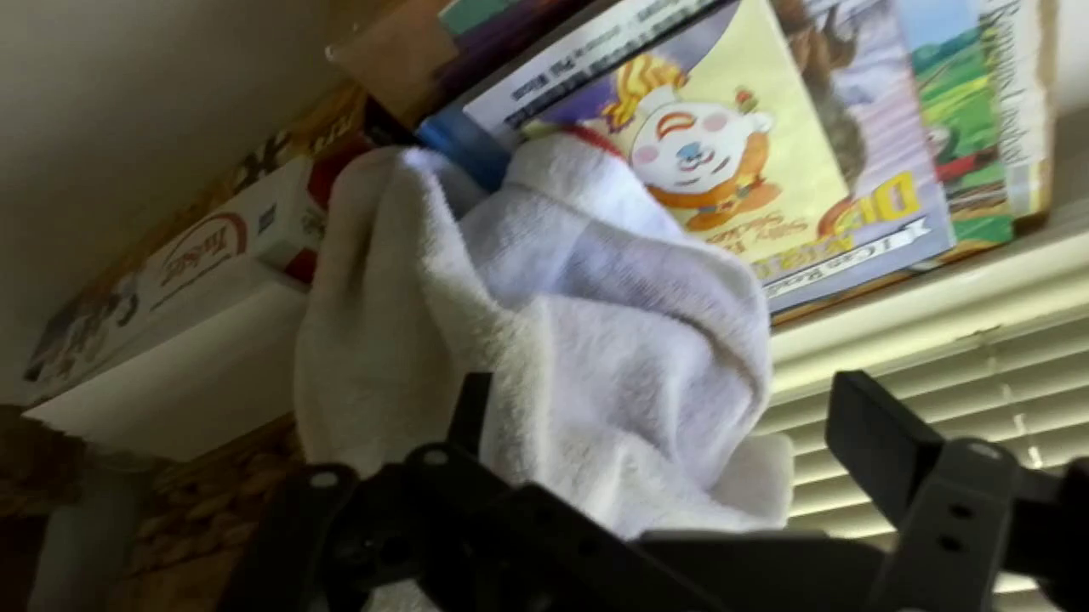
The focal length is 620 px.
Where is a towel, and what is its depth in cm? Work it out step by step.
Location: (542, 283)
Edge pixels: (316, 271), (769, 376)
Apparent span = sqrt((769 - 316)**2 + (376 - 271)**2) = 465 px
True span ~ 17.7 cm
Distance = focal length * true span / apparent span = 620 * 17.7 / 465 = 23.6 cm
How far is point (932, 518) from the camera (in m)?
0.090
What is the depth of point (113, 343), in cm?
32.3
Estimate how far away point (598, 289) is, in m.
0.239
